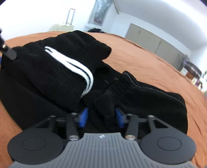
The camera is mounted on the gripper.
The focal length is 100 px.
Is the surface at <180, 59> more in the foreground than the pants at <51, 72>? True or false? False
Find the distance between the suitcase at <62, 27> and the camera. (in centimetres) About 134.4 centimetres
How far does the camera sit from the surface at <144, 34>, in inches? About 105.4 inches
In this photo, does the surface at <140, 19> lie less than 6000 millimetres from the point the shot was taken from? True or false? True
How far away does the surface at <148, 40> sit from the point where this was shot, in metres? About 2.682 metres
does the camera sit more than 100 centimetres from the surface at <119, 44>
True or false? False
